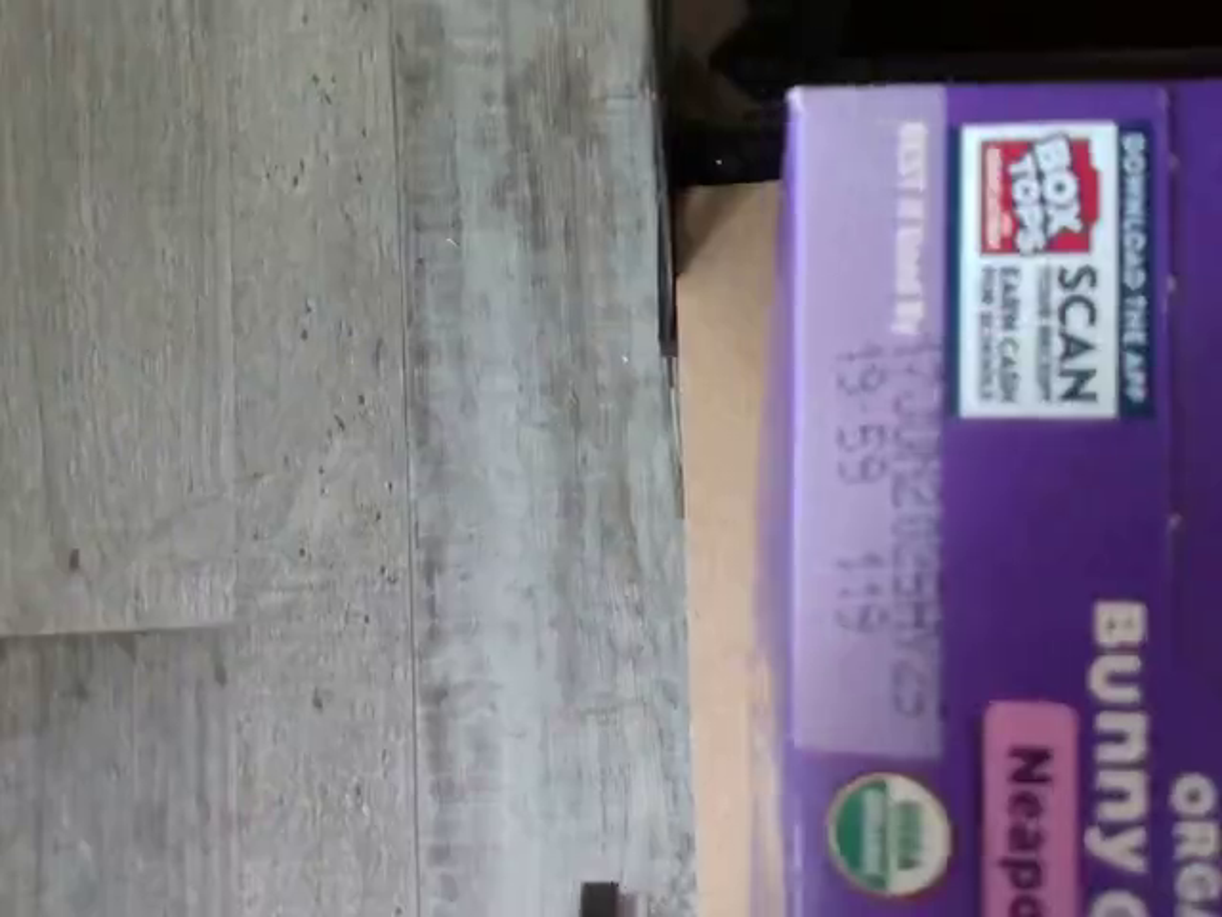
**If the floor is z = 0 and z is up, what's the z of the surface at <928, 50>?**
approx. 13.1cm

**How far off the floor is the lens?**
approx. 37.2cm

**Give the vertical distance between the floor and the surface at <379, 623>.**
approx. 0.0cm

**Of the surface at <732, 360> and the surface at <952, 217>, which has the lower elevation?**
the surface at <732, 360>

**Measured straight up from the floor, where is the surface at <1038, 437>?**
approx. 27.6cm

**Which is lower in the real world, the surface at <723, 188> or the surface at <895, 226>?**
the surface at <723, 188>

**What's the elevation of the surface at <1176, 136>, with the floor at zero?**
approx. 27.7cm

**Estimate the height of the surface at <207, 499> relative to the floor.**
approx. 0.0cm

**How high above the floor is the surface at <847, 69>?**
approx. 13.4cm

